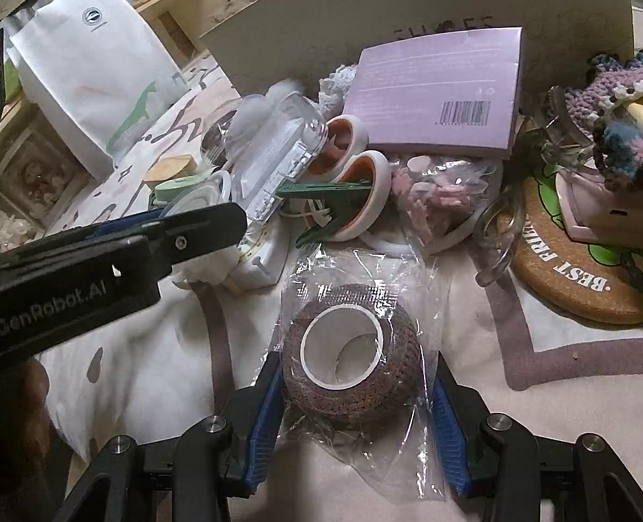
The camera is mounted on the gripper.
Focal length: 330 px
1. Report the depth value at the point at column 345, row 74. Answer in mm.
Roughly 179 millimeters.
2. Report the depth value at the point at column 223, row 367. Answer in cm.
Estimated at 14.4 centimeters.
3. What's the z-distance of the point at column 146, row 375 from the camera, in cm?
16.7 centimeters from the camera.
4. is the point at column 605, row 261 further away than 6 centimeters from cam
yes
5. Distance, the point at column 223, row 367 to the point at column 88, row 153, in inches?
The distance is about 22.6 inches.
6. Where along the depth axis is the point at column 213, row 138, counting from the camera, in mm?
250 millimeters.
